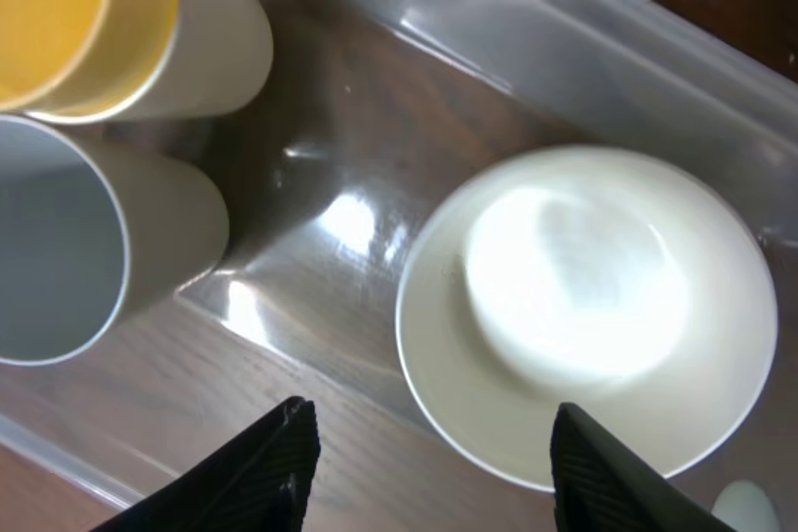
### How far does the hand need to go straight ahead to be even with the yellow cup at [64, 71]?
approx. 45 millimeters

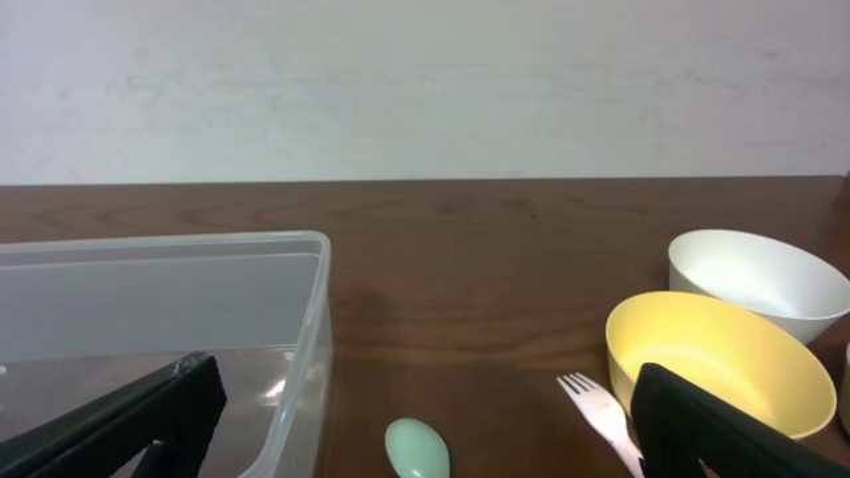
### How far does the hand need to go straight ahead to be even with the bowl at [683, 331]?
approx. 190 millimeters

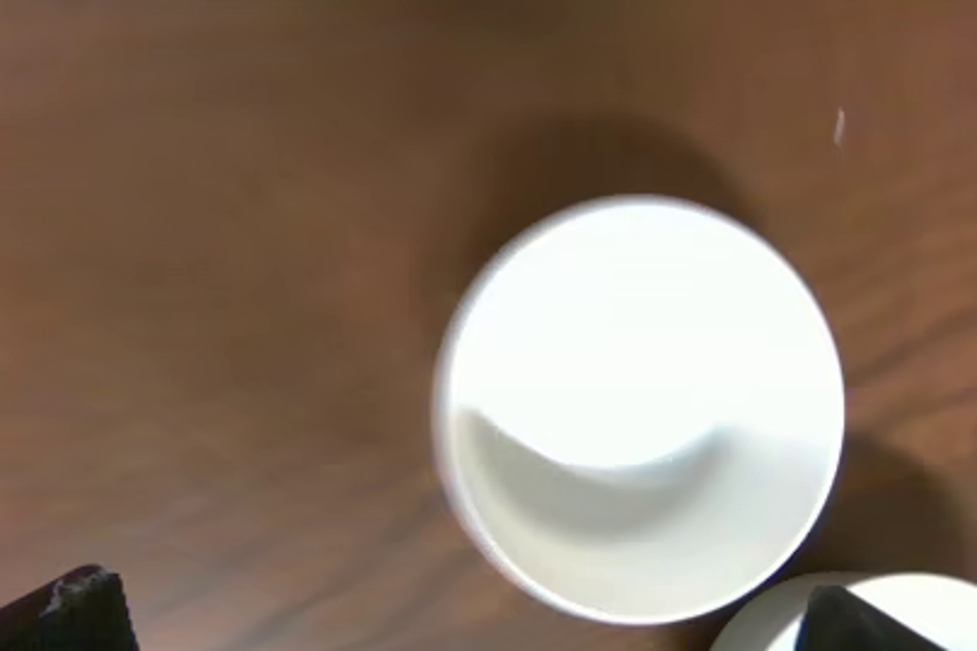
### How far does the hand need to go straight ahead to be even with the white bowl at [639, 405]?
approx. 159 millimeters

